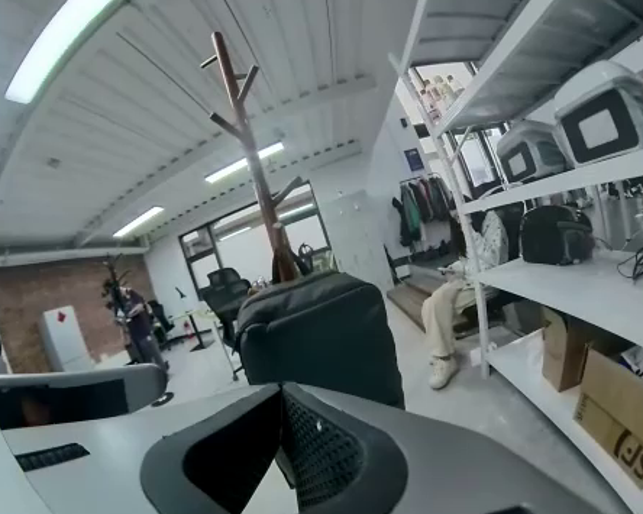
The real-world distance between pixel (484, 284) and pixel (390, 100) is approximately 306 cm.
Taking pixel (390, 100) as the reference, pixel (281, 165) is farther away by 131 cm.
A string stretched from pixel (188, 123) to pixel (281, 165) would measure 230 cm.
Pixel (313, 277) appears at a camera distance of 41 cm.
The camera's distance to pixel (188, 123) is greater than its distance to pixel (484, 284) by 99 cm.
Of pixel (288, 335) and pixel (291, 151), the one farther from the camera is pixel (291, 151).
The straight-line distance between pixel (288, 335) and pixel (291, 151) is 404 cm.
